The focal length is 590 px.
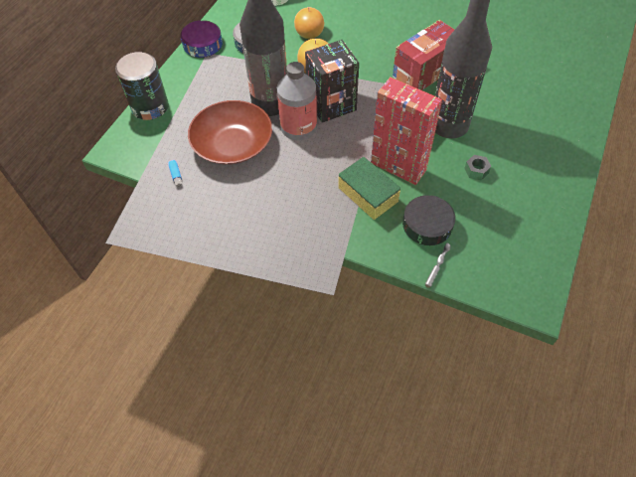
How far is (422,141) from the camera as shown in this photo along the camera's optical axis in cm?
96.2

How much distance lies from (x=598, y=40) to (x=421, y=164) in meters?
0.56

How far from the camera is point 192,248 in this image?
0.99 metres

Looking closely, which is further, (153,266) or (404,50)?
(153,266)

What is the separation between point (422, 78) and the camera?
1.15m

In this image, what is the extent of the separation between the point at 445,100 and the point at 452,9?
15.37 inches

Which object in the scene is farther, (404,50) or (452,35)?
(404,50)

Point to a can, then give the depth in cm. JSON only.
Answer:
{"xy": [142, 85], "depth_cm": 107.7}

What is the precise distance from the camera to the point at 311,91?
1039 mm

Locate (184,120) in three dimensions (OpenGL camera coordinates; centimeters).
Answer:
(-26.1, 23.0, -115.1)

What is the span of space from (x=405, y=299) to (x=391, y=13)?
2.487ft

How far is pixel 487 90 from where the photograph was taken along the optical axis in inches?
46.57

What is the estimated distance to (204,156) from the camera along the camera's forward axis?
42.06 inches

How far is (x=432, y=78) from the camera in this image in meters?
1.18

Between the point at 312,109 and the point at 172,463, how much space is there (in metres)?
0.92

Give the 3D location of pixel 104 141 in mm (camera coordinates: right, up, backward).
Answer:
(-406, 185, -1125)

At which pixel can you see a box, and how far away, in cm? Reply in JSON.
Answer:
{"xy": [333, 79], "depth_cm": 106.0}

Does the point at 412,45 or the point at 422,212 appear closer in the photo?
the point at 422,212

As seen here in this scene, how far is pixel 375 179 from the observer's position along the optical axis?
3.332 ft
